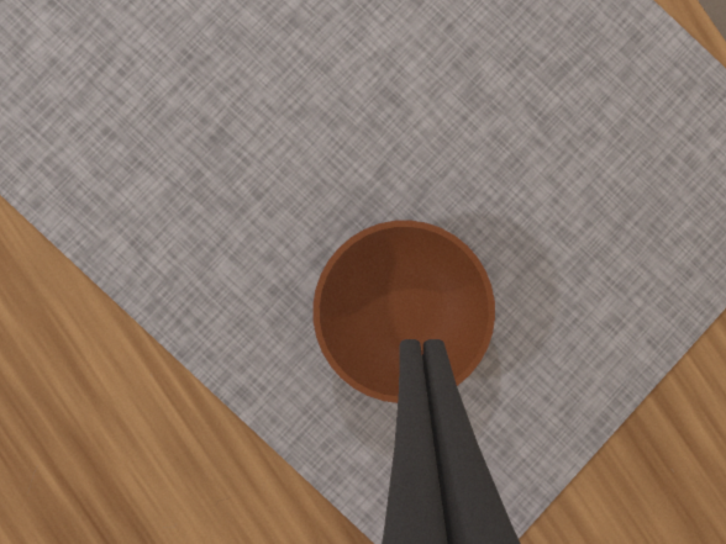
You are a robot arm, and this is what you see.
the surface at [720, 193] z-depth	255 millimeters.
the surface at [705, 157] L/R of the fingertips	Right.
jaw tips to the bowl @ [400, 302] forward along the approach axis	110 millimeters.
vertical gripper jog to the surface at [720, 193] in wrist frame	Up: 7 millimeters.
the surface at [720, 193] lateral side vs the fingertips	Right.
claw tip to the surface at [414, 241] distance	112 millimeters.
